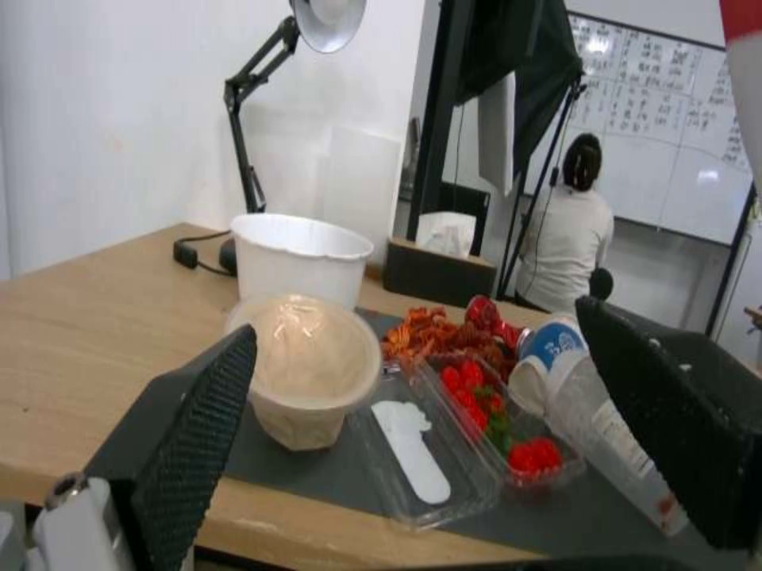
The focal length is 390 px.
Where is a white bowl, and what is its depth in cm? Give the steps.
Location: (286, 254)
Endpoints: (236, 254), (364, 266)
Size in pixels = sqrt((364 - 236)^2 + (266 - 254)^2) = 129 px
Actual size: about 18.2 cm
Distance = focal length * actual size / size in pixels = 390 * 18.2 / 129 = 55.0 cm
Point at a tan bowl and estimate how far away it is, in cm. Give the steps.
Location: (318, 354)
Endpoints: (288, 296), (337, 438)
Size in pixels = sqrt((337 - 288)^2 + (438 - 296)^2) = 150 px
Actual size: about 15.9 cm
Distance = focal length * actual size / size in pixels = 390 * 15.9 / 150 = 41.3 cm
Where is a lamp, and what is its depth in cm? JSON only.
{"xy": [326, 24], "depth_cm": 55.5}
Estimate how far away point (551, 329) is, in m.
0.518
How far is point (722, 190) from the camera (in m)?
2.531
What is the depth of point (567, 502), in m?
0.357
